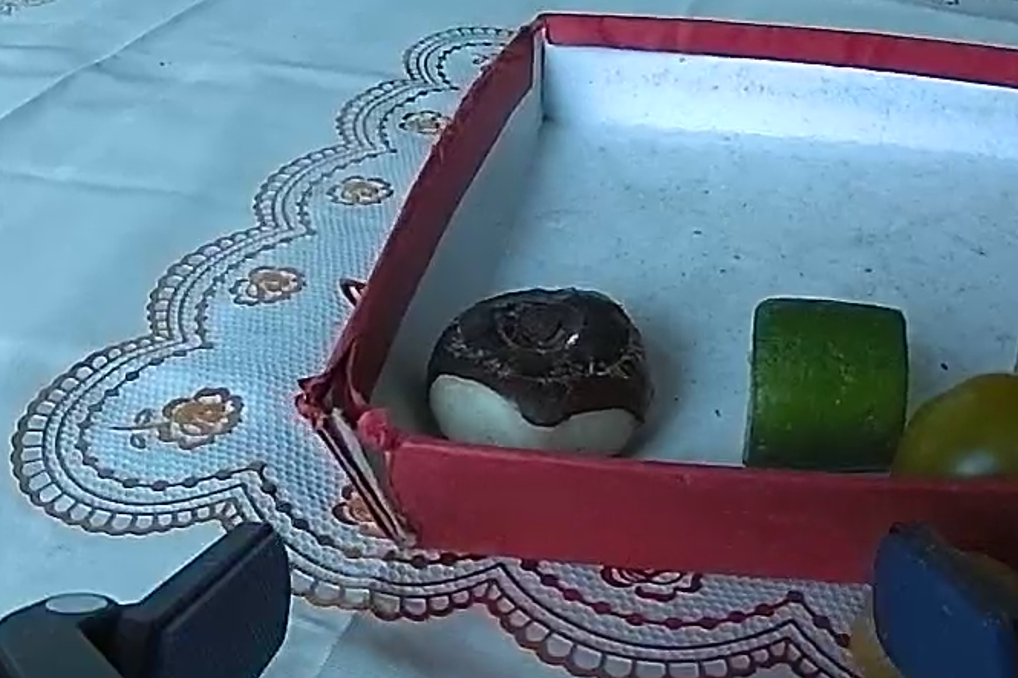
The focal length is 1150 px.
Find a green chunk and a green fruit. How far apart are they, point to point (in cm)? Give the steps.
Green chunk: at (828, 369), depth ≈ 20.6 cm
Green fruit: at (991, 424), depth ≈ 19.1 cm
Difference across the image ≈ 2.8 cm
Depth difference = 20.6 - 19.1 = 1.5 cm
Straight-line distance = √(difference across the image² + depth difference²) = √(2.8² + 1.5²) = 3.2 cm
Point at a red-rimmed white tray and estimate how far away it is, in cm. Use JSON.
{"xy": [692, 169], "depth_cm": 33.1}
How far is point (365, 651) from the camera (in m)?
0.18
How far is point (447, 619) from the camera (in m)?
0.19
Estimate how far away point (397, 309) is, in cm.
22.5
